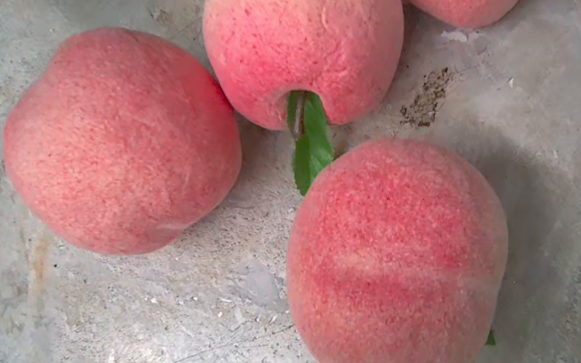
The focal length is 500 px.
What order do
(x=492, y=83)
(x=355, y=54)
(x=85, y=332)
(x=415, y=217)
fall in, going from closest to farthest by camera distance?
(x=415, y=217)
(x=355, y=54)
(x=492, y=83)
(x=85, y=332)

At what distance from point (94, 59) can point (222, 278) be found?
0.09 metres

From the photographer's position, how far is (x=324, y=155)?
20.6 cm

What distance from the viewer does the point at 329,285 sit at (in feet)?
0.46

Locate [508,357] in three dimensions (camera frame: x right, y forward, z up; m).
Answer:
(0.085, 0.179, -0.064)

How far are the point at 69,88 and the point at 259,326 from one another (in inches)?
4.23

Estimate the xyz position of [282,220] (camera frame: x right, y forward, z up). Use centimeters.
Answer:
(-0.2, 21.9, -1.7)

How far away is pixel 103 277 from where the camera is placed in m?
0.24

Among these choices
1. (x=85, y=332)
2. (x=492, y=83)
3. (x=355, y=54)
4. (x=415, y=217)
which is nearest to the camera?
(x=415, y=217)

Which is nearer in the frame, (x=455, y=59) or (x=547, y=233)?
(x=547, y=233)

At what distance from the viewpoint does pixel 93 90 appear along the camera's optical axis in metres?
0.18

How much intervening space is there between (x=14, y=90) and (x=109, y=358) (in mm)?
138

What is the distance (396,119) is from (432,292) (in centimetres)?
9.8

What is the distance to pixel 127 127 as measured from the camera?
0.571ft

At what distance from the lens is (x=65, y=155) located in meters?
0.17

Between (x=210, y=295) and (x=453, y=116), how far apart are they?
12.6 cm

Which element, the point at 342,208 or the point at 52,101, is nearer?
the point at 342,208

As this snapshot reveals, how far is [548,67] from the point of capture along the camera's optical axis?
20.0cm

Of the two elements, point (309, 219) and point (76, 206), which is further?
point (76, 206)

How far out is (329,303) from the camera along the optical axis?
140 millimetres

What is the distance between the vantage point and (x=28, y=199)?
0.19 m

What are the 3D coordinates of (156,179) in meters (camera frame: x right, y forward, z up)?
(-0.043, 0.178, 0.000)

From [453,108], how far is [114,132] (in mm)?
130
